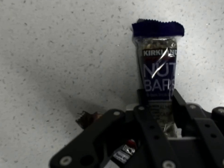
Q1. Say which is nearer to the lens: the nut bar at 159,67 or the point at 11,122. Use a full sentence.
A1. Between the point at 11,122 and the nut bar at 159,67, the nearer to the camera turns out to be the nut bar at 159,67.

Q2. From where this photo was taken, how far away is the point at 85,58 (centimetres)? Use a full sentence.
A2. The point at 85,58 appears at a camera distance of 17.2 centimetres.

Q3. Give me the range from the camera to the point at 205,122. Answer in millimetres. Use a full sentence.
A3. The point at 205,122 appears at a camera distance of 96 millimetres.

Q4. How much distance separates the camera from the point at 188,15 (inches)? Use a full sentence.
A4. In camera coordinates, the point at 188,15 has a depth of 6.1 inches.

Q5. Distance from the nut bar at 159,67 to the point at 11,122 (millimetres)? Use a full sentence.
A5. A straight line from the point at 11,122 to the nut bar at 159,67 would be 165 millimetres long.

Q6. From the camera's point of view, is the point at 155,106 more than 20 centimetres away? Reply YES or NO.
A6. NO

